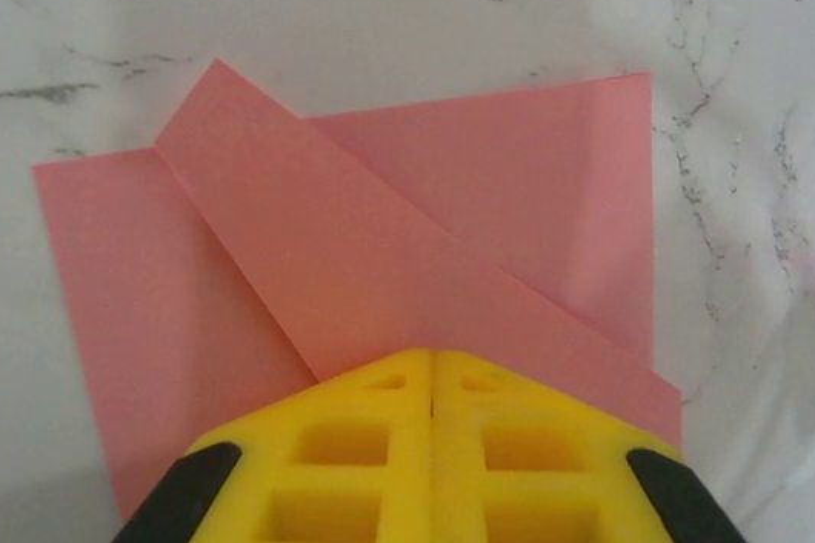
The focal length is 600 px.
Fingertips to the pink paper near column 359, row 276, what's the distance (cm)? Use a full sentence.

The gap between the jaw tips and the pink paper near column 359, row 276 is about 2.4 cm.

